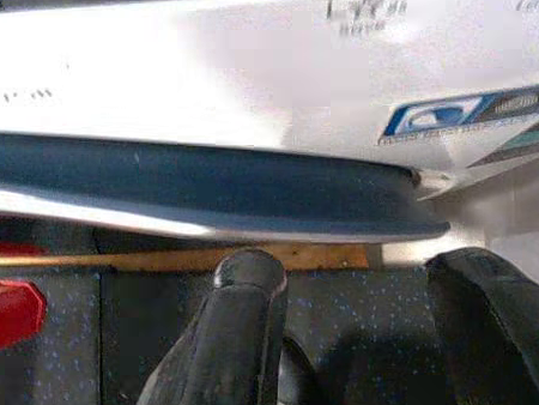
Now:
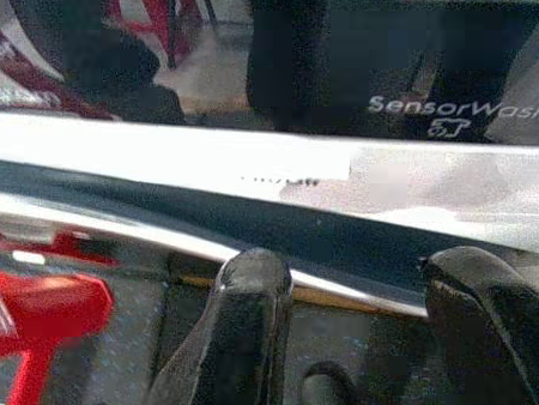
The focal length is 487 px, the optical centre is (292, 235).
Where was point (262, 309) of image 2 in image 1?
on the gripper
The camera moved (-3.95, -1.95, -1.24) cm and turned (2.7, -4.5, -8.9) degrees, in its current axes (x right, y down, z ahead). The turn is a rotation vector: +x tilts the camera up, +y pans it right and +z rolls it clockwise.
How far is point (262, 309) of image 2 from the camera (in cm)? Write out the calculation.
Same point in image 1: it moves with the camera, so can't triangulate
Depth by eye ≈ 7.3 cm
